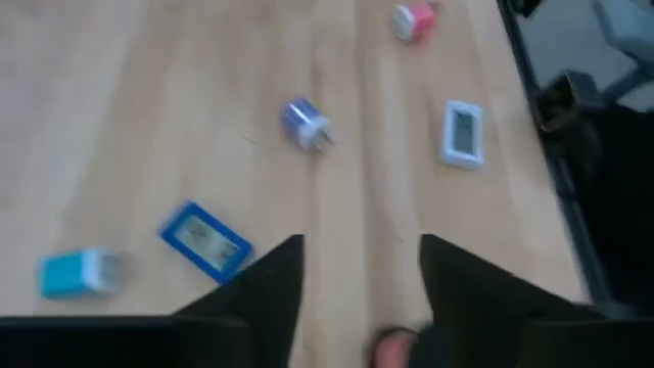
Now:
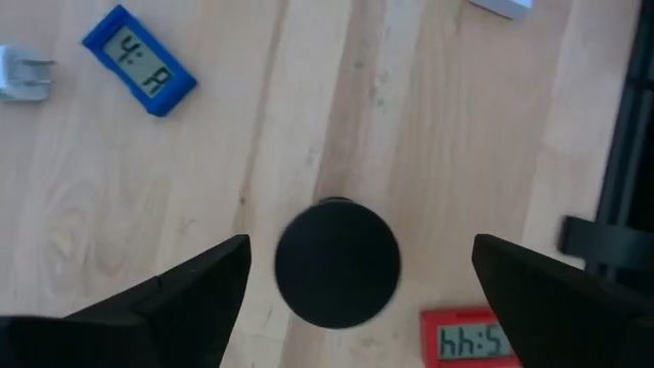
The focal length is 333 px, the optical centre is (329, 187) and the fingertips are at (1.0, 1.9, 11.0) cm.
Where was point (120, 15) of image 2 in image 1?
[188, 207]
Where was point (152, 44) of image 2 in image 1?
[216, 225]
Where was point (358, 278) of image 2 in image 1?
out of view
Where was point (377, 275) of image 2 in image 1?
out of view
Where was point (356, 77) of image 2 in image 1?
[380, 225]
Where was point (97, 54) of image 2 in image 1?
[168, 241]
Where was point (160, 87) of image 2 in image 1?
[227, 259]
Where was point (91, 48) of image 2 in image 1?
[163, 236]
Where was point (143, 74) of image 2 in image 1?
[209, 250]
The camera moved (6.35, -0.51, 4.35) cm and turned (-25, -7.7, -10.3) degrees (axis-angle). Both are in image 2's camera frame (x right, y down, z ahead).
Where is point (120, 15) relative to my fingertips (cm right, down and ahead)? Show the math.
Match in image 1: (188, 207)
Lens distortion: small
Without the rotation = (188, 207) rotated by (25, 7.7, 10.3) degrees = (241, 35)
Parallax in x = 241 - 120 = 121 px
Pixels from centre = 241 - 329 = -88 px
Depth = (focal length * move right - pixels from centre * move ahead) / parallax = (333 * 6.35 - (-88) * 4.35) / 121 = (2114.55 - (-382.8)) / 121 = 2497.35 / 121 = 20.6 cm
Right of the camera ~ -13.2 cm
Down from the camera ~ -10.8 cm
Offset = (right, down, depth) - fingertips = (-13.2, -10.8, 20.6) - (1.0, 1.9, 11.0) = (-14.2, -12.7, 9.6) cm
Between the fingers? no
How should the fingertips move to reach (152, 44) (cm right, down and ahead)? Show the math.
Match in image 1: (216, 225)
Lens distortion: small
Without the rotation = (216, 225) rotated by (25, 7.7, 10.3) degrees = (268, 60)
Parallax in x = 268 - 152 = 116 px
Pixels from centre = 268 - 329 = -61 px
Depth = (focal length * move right - pixels from centre * move ahead) / parallax = (333 * 6.35 - (-61) * 4.35) / 116 = (2114.55 - (-265.35)) / 116 = 2379.9 / 116 = 20.5 cm
Right of the camera = (x - centre x) * depth / focal length = (152 - 329) * 20.5 / 333 = -10.9 cm
Down from the camera = (y - centre y) * depth / focal length = (44 - 187) * 20.5 / 333 = -8.8 cm
Offset = (right, down, depth) - fingertips = (-10.9, -8.8, 20.5) - (1.0, 1.9, 11.0) = (-11.9, -10.7, 9.5) cm
Between the fingers? no
